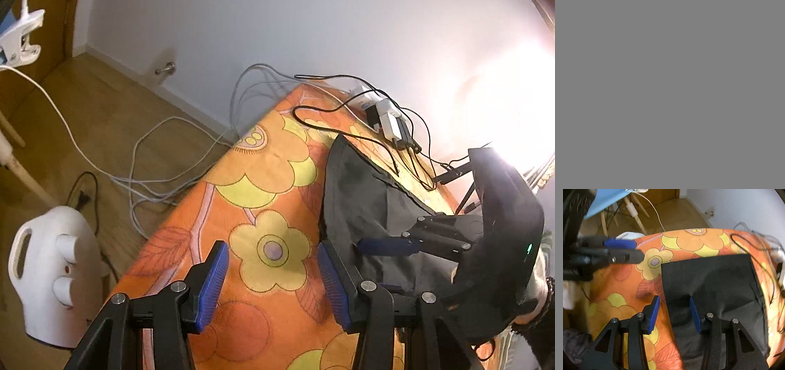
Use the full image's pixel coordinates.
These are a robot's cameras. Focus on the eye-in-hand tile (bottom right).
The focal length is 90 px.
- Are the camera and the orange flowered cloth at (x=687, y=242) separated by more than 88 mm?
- yep
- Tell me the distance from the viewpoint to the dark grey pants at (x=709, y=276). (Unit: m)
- 0.137 m
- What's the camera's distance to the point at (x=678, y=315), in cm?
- 11.7 cm
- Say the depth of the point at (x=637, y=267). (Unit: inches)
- 6.0 in
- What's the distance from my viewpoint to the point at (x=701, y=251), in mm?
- 163 mm
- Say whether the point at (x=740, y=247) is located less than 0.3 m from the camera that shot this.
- yep
